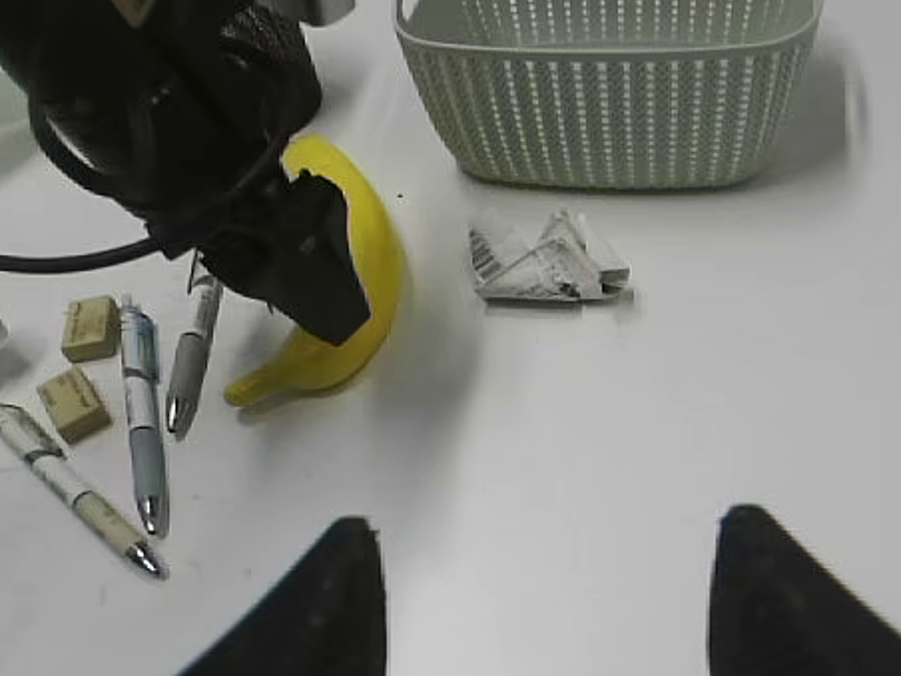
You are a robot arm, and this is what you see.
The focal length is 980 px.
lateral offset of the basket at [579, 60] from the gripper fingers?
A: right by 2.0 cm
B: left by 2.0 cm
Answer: A: right by 2.0 cm
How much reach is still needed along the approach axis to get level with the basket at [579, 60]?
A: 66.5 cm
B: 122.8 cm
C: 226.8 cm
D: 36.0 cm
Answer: D: 36.0 cm
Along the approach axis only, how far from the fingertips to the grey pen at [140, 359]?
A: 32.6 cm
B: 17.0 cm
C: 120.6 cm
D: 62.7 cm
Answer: A: 32.6 cm
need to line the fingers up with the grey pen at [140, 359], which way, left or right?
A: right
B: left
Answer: B: left
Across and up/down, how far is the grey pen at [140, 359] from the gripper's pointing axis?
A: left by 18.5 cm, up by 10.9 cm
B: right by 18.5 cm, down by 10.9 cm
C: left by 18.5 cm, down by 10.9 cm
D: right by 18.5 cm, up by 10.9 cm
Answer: C: left by 18.5 cm, down by 10.9 cm
